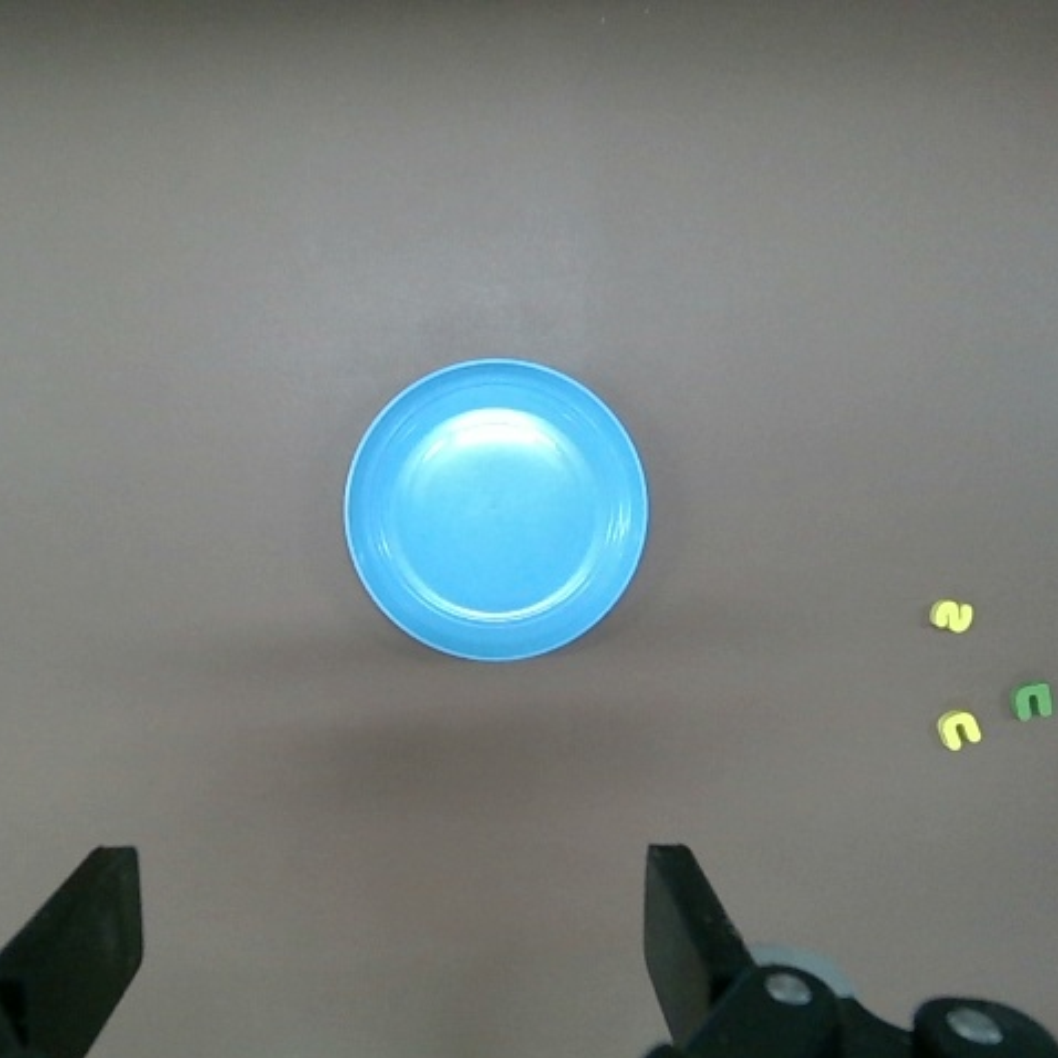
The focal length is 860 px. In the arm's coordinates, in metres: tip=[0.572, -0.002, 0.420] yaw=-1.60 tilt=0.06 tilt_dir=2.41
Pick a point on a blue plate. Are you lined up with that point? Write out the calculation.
Blue plate: pixel (494, 492)
Spot straight below the gripper: (457, 551)
Error right in the picture ≈ 0.027 m
Error up in the picture ≈ 0.040 m
Picture right, in the arm's axes = (cos(yaw), sin(yaw)) = (cos(-1.60), sin(-1.60)) = (-0.029, -1.000)
Picture up, in the arm's axes = (-sin(yaw), cos(yaw)) = (1.000, -0.029)
Move = error right · picture right + error up · picture up = 0.027 · (-0.029, -1.000) + 0.040 · (1.000, -0.029) = (0.039, -0.028) m
New position = tip + move = (0.572, -0.002) + (0.039, -0.028) = (0.611, -0.030) m
Distance to move = √(0.039² + (-0.028)²) = 0.048 m
Lined up (within 0.02 m)? 0.048 ≥ 0.02, so no
